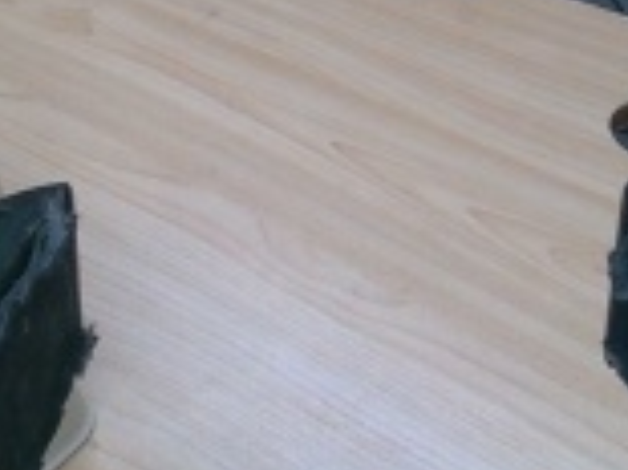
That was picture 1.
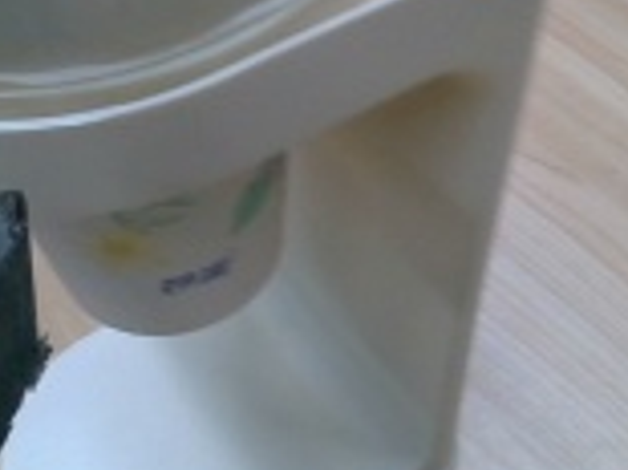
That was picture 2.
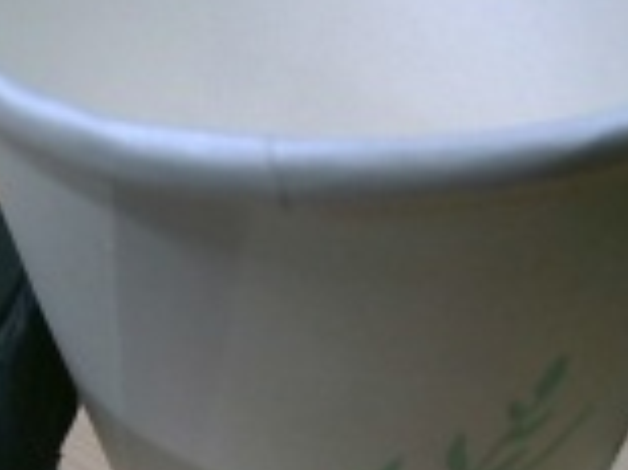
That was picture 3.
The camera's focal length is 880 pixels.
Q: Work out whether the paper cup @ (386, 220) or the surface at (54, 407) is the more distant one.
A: surface at (54, 407)
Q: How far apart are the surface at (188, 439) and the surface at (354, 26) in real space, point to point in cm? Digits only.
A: 5
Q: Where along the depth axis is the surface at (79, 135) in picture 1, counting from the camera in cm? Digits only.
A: 43
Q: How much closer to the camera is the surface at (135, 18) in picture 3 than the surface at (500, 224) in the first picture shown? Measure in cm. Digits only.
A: 30
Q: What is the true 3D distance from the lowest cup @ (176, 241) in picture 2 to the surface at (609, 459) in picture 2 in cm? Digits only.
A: 18
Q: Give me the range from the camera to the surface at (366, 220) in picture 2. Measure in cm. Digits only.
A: 21
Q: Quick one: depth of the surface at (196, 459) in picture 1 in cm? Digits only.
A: 31
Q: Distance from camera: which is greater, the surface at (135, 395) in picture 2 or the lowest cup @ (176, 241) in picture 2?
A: surface at (135, 395) in picture 2
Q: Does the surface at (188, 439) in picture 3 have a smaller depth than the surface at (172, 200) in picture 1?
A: yes
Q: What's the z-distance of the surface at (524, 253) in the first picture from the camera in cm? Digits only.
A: 37
